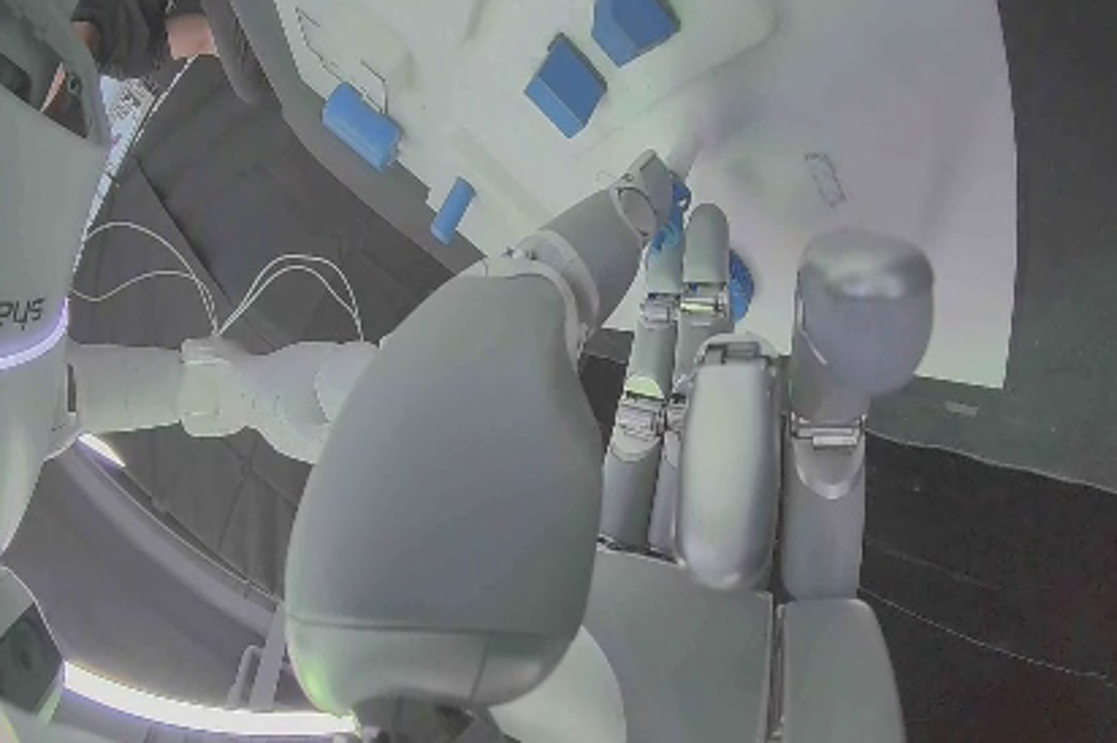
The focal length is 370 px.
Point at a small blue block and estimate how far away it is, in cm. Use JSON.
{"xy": [565, 88], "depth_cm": 10.8}
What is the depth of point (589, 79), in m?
0.111
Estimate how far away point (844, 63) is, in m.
0.070
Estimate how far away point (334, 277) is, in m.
1.115
